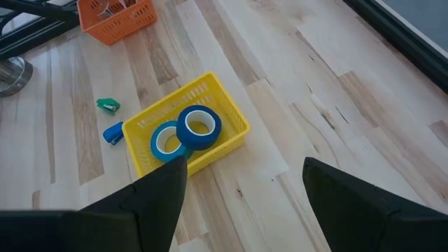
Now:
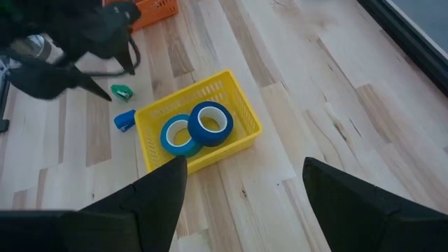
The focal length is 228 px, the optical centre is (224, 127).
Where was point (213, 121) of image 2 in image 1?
[201, 124]
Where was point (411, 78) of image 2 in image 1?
[391, 61]
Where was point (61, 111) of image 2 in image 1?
[49, 131]
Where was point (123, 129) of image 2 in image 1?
[113, 143]
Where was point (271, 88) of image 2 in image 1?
[256, 85]
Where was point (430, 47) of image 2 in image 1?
[405, 29]
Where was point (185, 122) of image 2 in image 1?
[174, 128]
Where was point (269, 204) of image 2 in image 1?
[266, 200]
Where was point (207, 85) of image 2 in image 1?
[192, 88]
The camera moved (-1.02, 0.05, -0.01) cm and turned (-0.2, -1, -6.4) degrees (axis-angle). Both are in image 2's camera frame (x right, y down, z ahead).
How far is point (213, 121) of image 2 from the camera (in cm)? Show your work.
Match in image 1: (201, 124)
Lens distortion: small
Corrected for the turn = (201, 124) rotated by (0.2, 1, 6.4) degrees = (206, 121)
Disparity in x = 206 − 213 = -7 px, too small to triangulate
Estimated depth ≈ 33.6 cm
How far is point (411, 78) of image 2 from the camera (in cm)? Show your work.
Match in image 1: (391, 61)
Lens distortion: small
Corrected for the turn = (391, 61) rotated by (0.2, 1, 6.4) degrees = (404, 79)
Disparity in x = 404 − 411 = -7 px, too small to triangulate
Estimated depth ≈ 32.5 cm
